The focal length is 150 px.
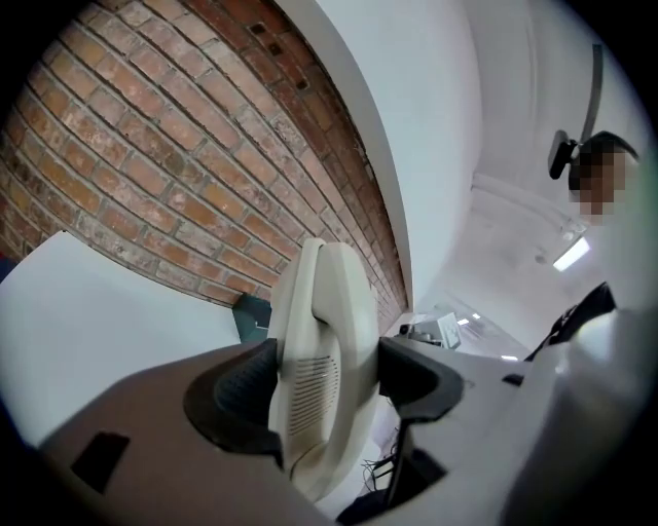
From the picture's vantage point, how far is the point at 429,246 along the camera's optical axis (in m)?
0.996

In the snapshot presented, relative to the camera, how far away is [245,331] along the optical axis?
39.3 centimetres

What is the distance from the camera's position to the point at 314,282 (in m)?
0.107

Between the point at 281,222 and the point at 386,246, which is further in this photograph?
the point at 386,246

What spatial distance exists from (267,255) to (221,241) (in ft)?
0.475

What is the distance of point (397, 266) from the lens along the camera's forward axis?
1.194 meters

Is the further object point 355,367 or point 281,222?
point 281,222

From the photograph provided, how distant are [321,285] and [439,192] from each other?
962 mm

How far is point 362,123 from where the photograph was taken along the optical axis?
34.7 centimetres

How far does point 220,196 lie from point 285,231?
0.209 metres

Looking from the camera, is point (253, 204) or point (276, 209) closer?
point (253, 204)

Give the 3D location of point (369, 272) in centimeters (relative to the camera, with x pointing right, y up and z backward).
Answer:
(26.1, -6.1, -95.1)

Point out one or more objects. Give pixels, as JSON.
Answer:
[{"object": "phone", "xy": [318, 360]}]

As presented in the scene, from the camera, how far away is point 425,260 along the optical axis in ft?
3.623

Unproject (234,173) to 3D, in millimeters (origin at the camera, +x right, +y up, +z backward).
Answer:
(-219, 213, -305)

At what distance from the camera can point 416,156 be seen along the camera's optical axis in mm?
449

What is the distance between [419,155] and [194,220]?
739 mm

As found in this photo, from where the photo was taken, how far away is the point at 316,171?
0.428m
